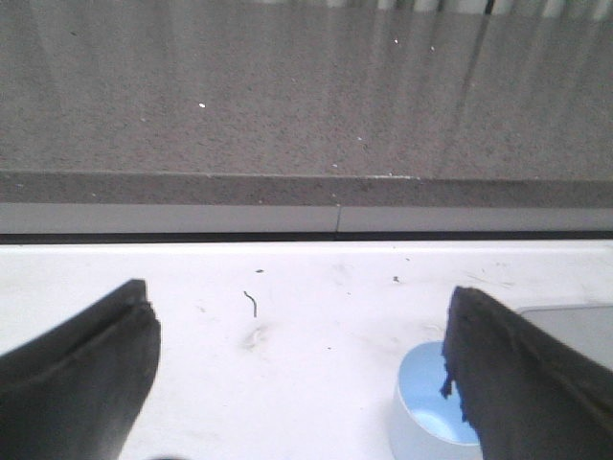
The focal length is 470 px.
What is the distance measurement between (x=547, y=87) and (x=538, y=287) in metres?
0.350

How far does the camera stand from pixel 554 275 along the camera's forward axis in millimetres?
526

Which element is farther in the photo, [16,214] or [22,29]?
[22,29]

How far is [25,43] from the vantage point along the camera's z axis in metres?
0.726

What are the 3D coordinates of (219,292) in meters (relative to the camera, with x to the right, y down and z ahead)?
(-0.089, 0.085, 0.478)

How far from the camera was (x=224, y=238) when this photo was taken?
541mm

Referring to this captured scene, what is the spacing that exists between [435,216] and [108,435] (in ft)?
1.603

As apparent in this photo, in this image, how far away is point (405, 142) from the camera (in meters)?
0.554

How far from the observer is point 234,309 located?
46.2cm

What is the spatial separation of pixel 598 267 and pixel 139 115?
22.15 inches

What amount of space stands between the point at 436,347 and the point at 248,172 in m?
0.250

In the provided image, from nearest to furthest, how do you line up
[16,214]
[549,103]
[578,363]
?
[578,363] → [16,214] → [549,103]

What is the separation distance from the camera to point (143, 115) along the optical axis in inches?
22.28

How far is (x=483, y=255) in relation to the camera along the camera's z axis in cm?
54.6

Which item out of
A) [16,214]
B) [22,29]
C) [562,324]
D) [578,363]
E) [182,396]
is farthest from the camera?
[22,29]

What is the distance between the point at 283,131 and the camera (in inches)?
21.85

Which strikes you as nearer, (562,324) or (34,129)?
(562,324)

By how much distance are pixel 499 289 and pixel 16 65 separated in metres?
0.689

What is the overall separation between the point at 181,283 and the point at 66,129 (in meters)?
0.219

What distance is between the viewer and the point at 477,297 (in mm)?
100

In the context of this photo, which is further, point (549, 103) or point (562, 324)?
point (549, 103)

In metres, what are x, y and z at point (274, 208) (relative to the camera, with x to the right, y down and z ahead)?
(-0.036, 0.000, 0.513)

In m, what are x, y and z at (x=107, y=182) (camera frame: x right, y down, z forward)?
(-0.201, -0.026, 0.476)
